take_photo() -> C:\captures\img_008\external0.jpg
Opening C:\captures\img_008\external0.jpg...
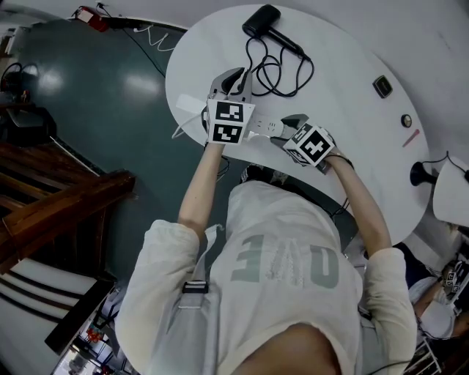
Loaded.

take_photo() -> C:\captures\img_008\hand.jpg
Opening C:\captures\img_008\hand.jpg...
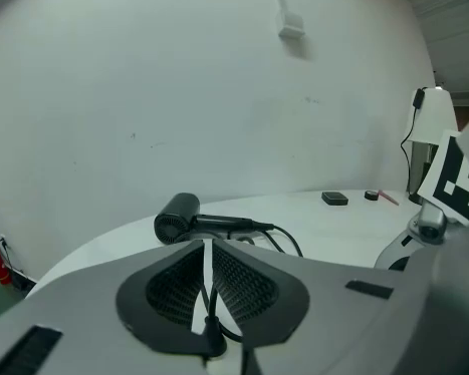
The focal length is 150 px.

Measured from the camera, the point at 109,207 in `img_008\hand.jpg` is 0.422 metres away.
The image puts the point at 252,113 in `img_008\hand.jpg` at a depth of 0.428 metres.
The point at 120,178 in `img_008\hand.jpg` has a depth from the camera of 0.400 metres.
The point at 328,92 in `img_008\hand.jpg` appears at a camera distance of 0.458 metres.
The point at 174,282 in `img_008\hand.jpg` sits 0.072 metres from the camera.
